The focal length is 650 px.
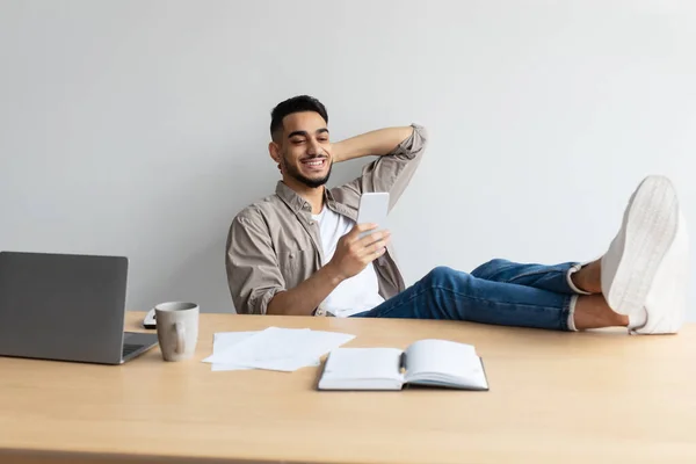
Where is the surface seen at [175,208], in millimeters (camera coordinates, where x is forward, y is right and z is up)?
(2422, -637, 88)

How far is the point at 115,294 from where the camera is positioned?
1.09 metres

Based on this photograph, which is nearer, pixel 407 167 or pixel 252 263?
pixel 252 263

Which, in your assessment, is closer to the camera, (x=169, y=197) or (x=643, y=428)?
(x=643, y=428)

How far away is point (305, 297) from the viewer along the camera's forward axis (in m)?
1.73

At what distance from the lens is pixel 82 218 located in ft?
8.10

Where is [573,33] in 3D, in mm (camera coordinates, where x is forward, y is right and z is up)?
(2215, 764, 673)

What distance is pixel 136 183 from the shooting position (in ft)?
7.95

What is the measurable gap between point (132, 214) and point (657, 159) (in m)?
1.89

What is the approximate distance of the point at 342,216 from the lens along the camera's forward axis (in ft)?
7.35

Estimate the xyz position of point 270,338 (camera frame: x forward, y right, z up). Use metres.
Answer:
(1.26, -0.15, -0.21)

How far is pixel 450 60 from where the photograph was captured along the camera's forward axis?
227cm

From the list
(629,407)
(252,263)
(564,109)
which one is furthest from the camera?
(564,109)

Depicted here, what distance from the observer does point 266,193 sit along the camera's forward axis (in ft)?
7.84

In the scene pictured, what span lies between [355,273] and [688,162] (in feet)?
4.32

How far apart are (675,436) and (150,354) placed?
2.77 ft

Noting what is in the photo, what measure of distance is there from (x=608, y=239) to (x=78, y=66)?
2.01 metres

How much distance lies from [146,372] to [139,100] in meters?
1.56

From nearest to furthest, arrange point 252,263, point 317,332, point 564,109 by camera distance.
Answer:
point 317,332 < point 252,263 < point 564,109

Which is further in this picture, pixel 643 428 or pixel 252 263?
pixel 252 263

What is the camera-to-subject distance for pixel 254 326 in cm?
137

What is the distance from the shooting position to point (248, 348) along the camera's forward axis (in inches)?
46.8

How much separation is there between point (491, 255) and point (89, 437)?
5.82ft
